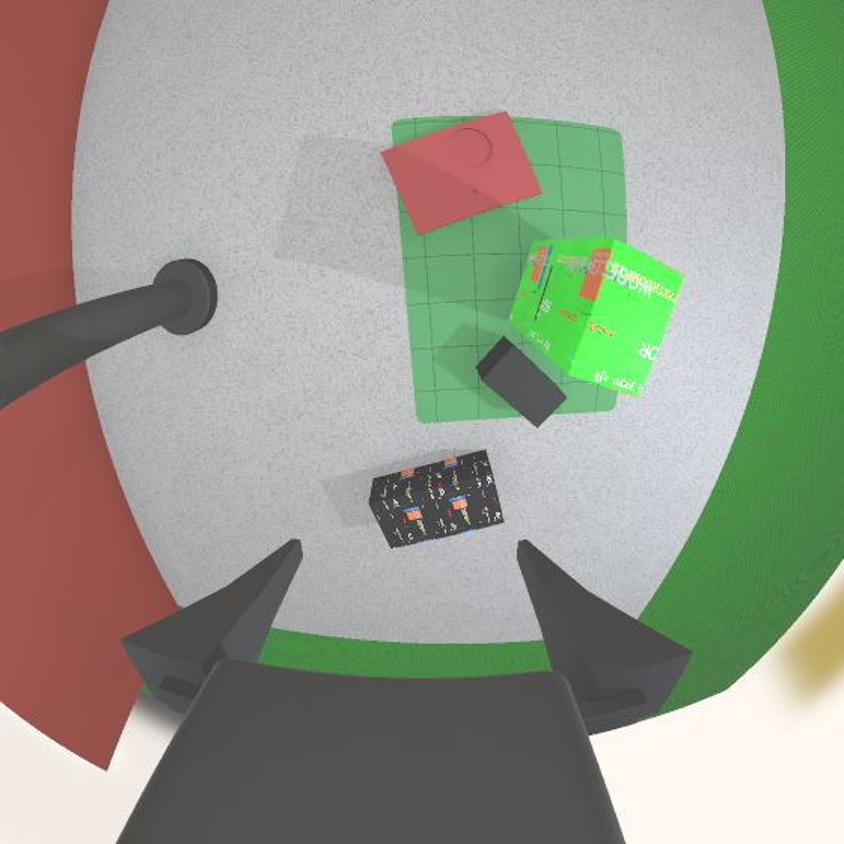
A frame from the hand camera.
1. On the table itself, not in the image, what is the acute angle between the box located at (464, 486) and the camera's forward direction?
about 73°
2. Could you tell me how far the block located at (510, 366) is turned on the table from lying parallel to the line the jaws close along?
about 40°
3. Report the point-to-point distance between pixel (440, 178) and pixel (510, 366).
about 20 cm
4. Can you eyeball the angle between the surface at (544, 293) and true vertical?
about 0°
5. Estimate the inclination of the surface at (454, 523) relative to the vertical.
about 90°
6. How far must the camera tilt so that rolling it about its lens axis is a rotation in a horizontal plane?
about 26°
